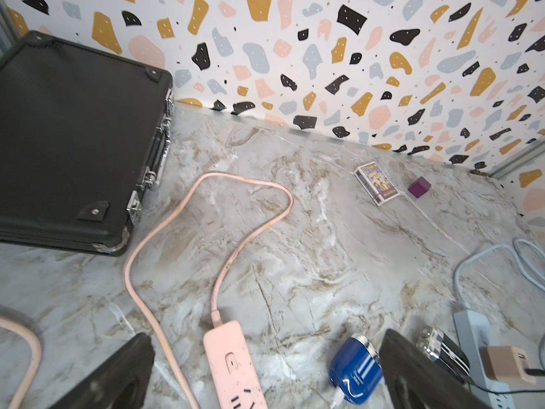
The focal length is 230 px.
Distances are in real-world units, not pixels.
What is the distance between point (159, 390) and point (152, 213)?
0.20 metres

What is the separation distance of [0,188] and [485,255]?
81.0 centimetres

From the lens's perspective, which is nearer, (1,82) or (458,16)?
(1,82)

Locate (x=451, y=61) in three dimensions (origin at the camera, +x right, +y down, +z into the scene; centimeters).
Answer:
(35.0, -26.1, 46.8)

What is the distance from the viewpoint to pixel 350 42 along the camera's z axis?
421 mm

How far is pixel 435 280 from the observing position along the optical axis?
43.3 centimetres

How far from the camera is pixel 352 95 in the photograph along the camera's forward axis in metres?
0.51

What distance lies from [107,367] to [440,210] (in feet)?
2.15

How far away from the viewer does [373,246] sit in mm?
425

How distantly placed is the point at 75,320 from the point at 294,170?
1.248ft

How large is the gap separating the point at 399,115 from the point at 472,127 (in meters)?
0.22

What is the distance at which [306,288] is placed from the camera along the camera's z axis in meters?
0.34

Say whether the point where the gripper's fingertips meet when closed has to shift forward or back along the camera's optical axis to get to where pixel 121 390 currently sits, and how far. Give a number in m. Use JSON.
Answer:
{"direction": "back", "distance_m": 0.022}

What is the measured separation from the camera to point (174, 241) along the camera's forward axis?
31.3 cm

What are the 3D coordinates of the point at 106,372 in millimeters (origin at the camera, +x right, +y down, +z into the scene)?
(-52, 49, 69)

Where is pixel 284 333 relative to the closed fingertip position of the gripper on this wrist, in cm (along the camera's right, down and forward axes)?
(1.9, 10.8, 20.7)

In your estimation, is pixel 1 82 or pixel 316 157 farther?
pixel 316 157

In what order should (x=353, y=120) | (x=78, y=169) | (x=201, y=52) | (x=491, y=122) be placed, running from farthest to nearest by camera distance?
(x=491, y=122)
(x=353, y=120)
(x=201, y=52)
(x=78, y=169)

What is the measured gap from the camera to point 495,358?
0.33m

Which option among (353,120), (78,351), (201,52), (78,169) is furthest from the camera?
(353,120)

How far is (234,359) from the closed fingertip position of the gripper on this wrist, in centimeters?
18.5

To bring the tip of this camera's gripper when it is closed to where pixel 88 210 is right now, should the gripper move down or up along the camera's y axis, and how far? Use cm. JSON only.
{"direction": "up", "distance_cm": 4.8}

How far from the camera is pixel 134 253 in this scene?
273 mm

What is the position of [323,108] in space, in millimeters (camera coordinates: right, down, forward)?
(115, -200, 525)

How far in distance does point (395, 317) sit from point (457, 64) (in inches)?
18.62

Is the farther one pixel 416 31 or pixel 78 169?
pixel 416 31

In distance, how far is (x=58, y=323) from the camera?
0.23 metres
